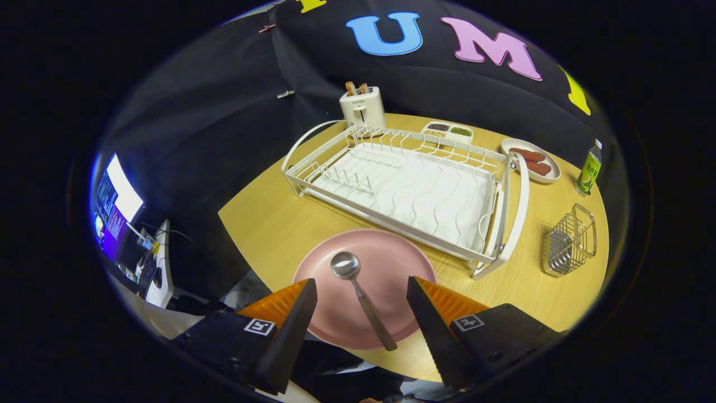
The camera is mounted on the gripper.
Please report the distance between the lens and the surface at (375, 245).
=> approx. 26.5 centimeters
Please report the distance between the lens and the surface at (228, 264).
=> approx. 91.7 centimeters
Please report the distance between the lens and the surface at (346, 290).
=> approx. 23.1 centimeters
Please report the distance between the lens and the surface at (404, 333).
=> approx. 16.0 centimeters
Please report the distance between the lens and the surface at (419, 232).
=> approx. 21.1 centimeters
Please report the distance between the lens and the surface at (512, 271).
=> approx. 19.4 centimeters
